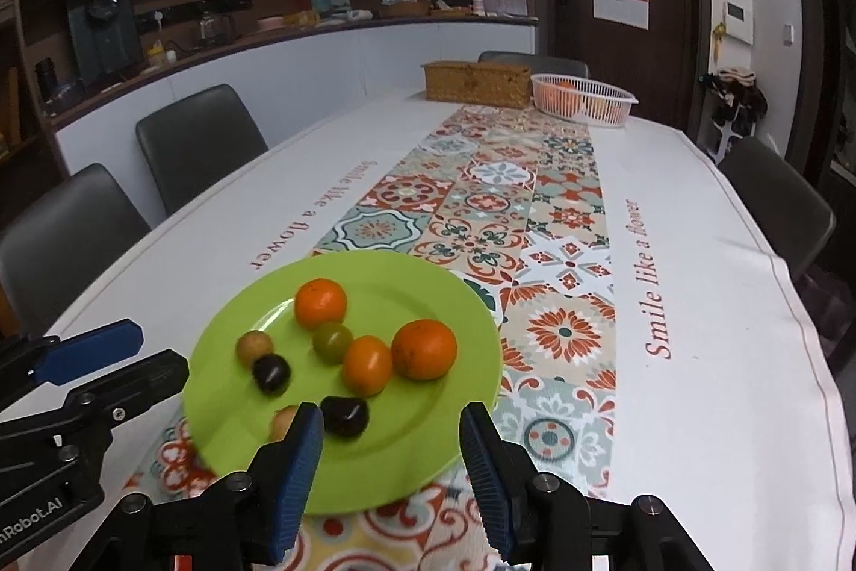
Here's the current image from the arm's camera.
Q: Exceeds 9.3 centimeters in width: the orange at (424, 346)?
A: No
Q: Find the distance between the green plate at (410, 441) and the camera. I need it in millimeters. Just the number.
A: 195
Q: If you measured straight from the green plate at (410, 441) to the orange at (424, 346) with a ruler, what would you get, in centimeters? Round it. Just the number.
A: 6
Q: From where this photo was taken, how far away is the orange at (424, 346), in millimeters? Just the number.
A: 215
